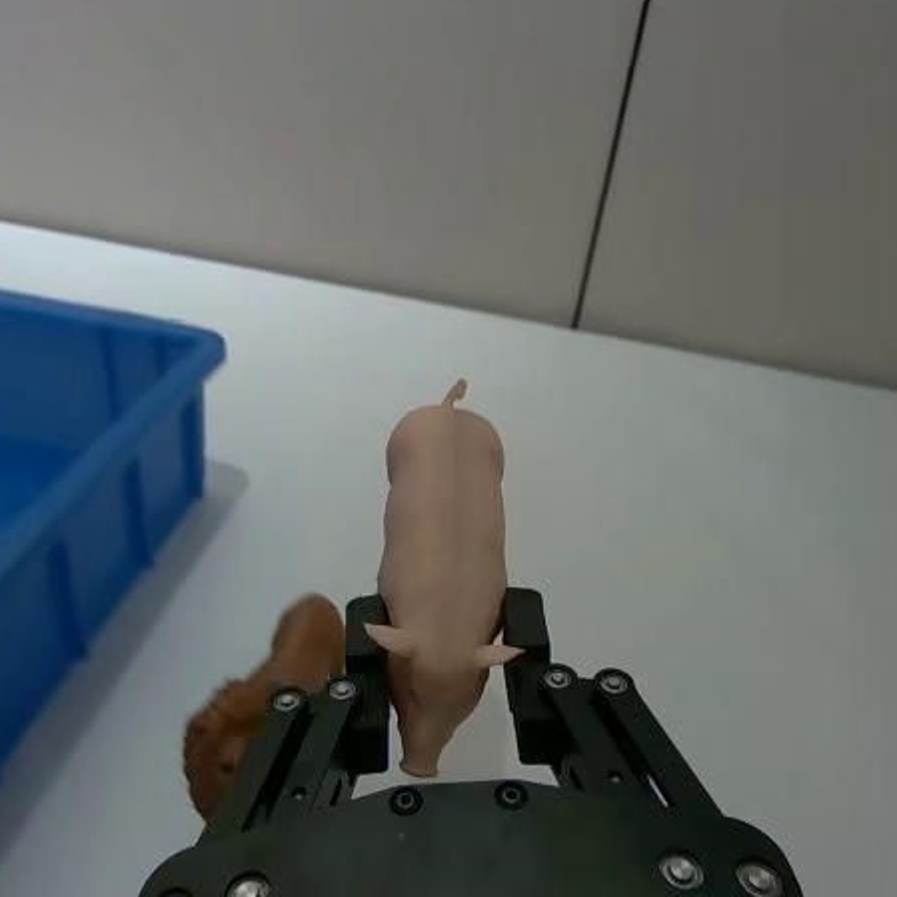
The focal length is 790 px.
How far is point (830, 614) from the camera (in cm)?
33.6
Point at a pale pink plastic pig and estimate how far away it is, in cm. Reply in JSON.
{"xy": [440, 582], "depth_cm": 16.4}
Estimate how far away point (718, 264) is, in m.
0.523
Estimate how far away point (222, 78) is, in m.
0.533
